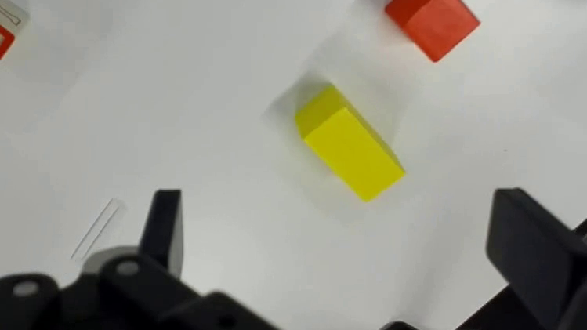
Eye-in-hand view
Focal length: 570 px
From where the camera sits, does the point at <156, 135> lie nearer than the point at <298, 298>? Yes.
Who's closer to the camera, the point at <517, 98> or the point at <150, 46>? The closer one is the point at <150, 46>.
Is it the case that the yellow block @ <351, 146> is closer to the camera than the point at <16, 316>? No.
